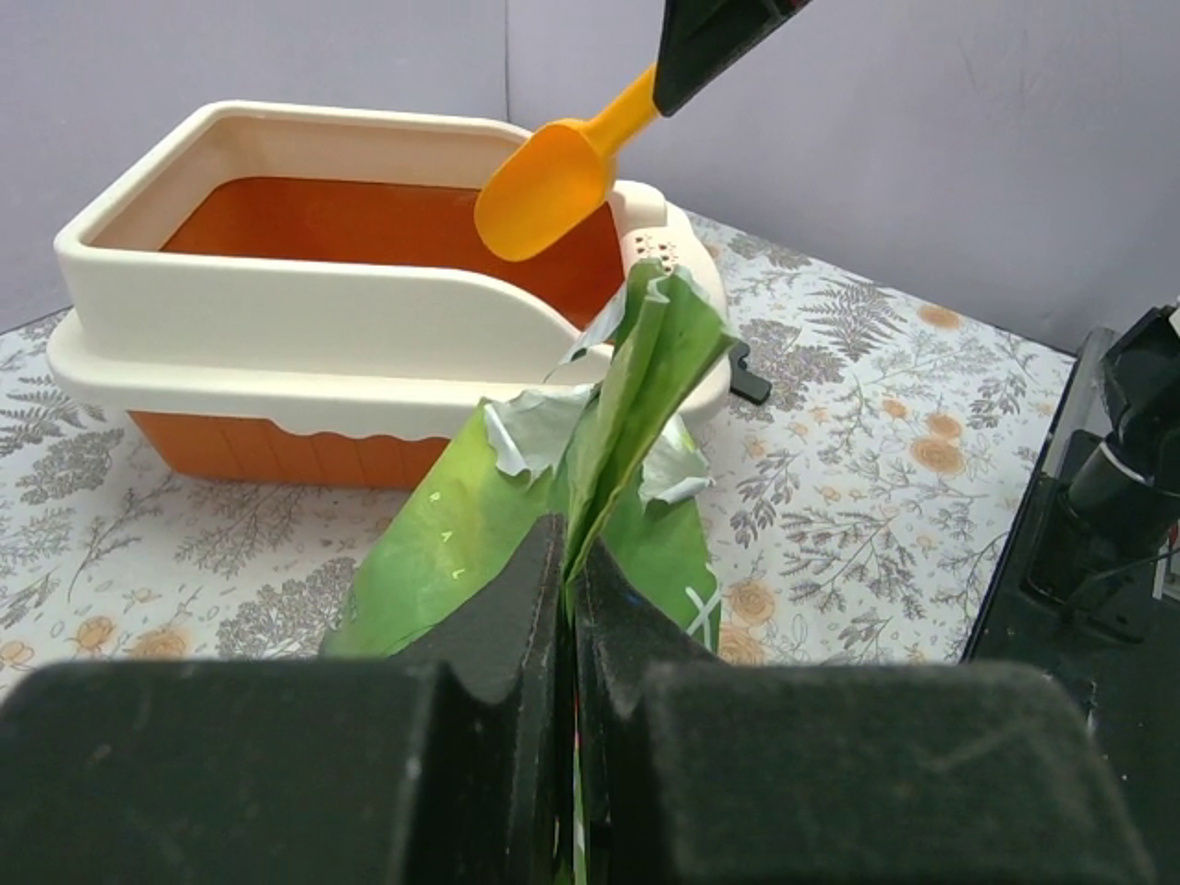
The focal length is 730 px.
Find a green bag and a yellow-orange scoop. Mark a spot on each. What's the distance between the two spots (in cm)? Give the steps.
Green bag: at (603, 456), depth ≈ 11.2 cm
Yellow-orange scoop: at (559, 176), depth ≈ 45.0 cm
Difference in the image plane ≈ 17.2 cm
Depth difference = 45.0 - 11.2 = 33.8 cm
Straight-line distance = √(difference in the image plane² + depth difference²) = √(17.2² + 33.8²) = 37.9 cm
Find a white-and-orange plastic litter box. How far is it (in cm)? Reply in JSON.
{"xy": [297, 312], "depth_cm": 36.5}
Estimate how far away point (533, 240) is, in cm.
48.6
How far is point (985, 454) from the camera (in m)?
0.554
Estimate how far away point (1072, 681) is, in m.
0.412
